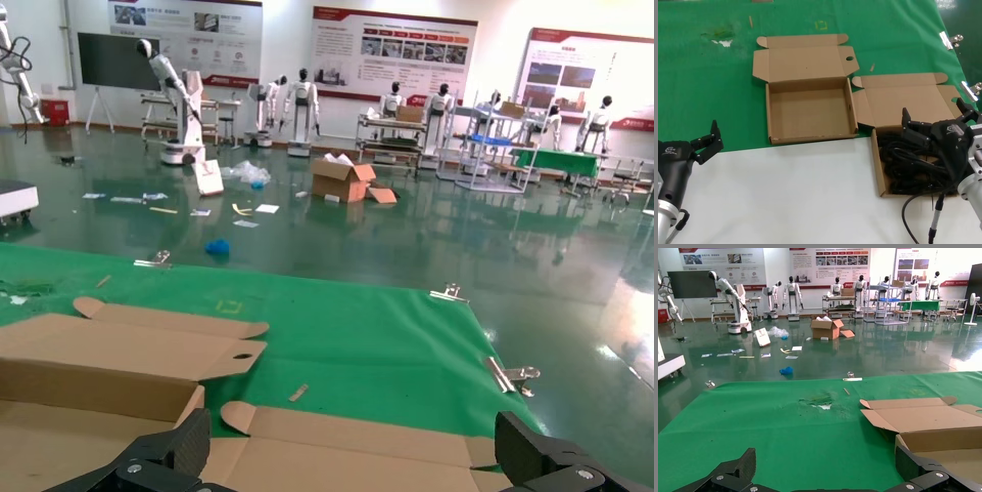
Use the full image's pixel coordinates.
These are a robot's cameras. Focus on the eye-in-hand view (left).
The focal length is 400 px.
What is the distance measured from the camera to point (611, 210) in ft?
16.736

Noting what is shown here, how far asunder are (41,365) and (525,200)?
18.001 feet

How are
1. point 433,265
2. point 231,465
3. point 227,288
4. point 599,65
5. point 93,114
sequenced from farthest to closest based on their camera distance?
point 93,114 → point 599,65 → point 433,265 → point 227,288 → point 231,465

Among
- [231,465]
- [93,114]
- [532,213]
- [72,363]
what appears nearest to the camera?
[231,465]

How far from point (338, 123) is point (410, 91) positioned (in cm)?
120.0

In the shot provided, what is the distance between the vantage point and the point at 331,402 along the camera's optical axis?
48.3 centimetres

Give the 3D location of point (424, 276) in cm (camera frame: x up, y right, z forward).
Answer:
(-20.3, 68.1, 286.4)

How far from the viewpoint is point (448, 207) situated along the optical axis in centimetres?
451.6

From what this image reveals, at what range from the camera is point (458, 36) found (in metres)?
5.746

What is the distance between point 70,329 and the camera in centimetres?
53.4

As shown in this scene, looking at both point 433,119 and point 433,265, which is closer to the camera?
point 433,265

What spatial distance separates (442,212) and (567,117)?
10.172ft

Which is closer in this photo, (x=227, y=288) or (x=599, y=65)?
(x=227, y=288)

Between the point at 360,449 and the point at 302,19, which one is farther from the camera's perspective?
the point at 302,19

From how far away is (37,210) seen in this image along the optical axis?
10.425 feet

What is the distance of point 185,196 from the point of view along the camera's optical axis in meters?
4.000

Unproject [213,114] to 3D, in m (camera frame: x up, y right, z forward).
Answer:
(2.048, -1.771, 6.144)

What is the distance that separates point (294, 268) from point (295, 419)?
2303 millimetres

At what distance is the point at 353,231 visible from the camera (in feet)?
11.802

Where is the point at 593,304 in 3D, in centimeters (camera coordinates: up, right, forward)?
(-37.1, 175.1, 261.9)

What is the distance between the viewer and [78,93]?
20.571 feet

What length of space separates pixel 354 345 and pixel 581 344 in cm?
204.9

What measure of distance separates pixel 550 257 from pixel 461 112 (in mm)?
3063
